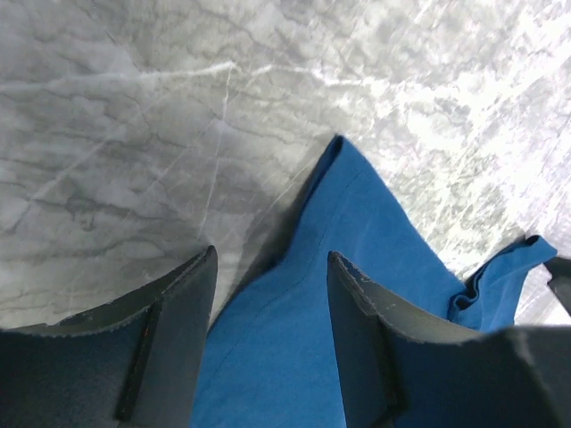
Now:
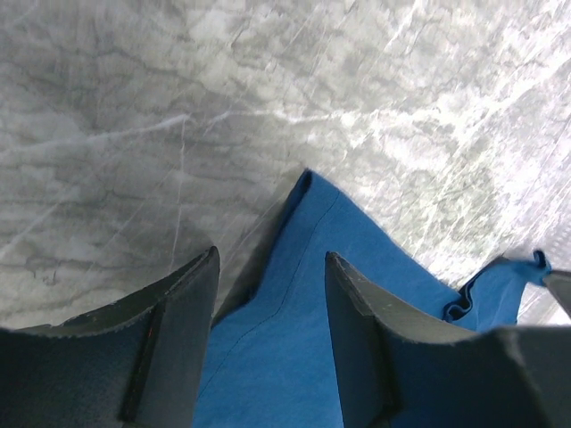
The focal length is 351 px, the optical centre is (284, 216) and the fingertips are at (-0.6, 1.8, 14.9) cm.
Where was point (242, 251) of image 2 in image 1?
[271, 215]
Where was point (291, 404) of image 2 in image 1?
[304, 387]
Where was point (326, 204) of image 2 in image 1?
[352, 173]
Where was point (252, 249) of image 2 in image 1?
[280, 213]
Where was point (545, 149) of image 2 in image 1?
[549, 142]
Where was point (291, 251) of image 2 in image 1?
[316, 220]
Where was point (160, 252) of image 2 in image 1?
[194, 207]
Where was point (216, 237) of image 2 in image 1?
[247, 197]
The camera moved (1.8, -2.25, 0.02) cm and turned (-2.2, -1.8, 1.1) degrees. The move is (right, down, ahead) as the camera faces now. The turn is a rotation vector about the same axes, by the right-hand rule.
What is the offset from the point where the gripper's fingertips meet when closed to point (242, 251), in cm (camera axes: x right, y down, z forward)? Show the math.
Same point in image 1: (271, 215)
Lens distortion: small
Corrected for the turn = (271, 215) rotated by (2.2, 1.8, -1.1) degrees = (282, 202)
Disparity in y = 202 - 251 = -49 px
Pixels from centre = 202 - 216 = -14 px
Depth = (focal length * move down - pixels from centre * move ahead) / disparity = (351 * (-2.25) - (-14) * 0.02) / (-49) = (-789.75 - (-0.28)) / (-49) = -789.47 / (-49) = 16.1 cm
Right of the camera = (x - centre x) * depth / focal length = (242 - 284) * 16.1 / 351 = -1.9 cm
Down from the camera = (y - centre y) * depth / focal length = (251 - 216) * 16.1 / 351 = 1.6 cm
From the fingertips = (right, down, depth) - fingertips = (-1.9, 1.6, 16.1) - (-0.6, 1.8, 14.9) = (-1.3, -0.2, 1.2) cm
Between the fingers? maybe
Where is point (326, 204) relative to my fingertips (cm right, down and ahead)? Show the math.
Same point in image 1: (352, 173)
Lens distortion: small
Corrected for the turn = (352, 173) rotated by (2.2, 1.8, -1.1) degrees = (363, 157)
Disparity in y = 157 - 204 = -47 px
Pixels from centre = 157 - 216 = -59 px
Depth = (focal length * move down - pixels from centre * move ahead) / disparity = (351 * (-2.25) - (-59) * 0.02) / (-47) = (-789.75 - (-1.18)) / (-47) = -788.57 / (-47) = 16.8 cm
Right of the camera = (x - centre x) * depth / focal length = (326 - 284) * 16.8 / 351 = 2.0 cm
Down from the camera = (y - centre y) * depth / focal length = (204 - 216) * 16.8 / 351 = -0.6 cm
From the fingertips = (right, down, depth) - fingertips = (2.0, -0.6, 16.8) - (-0.6, 1.8, 14.9) = (2.6, -2.4, 1.9) cm
Between the fingers? no
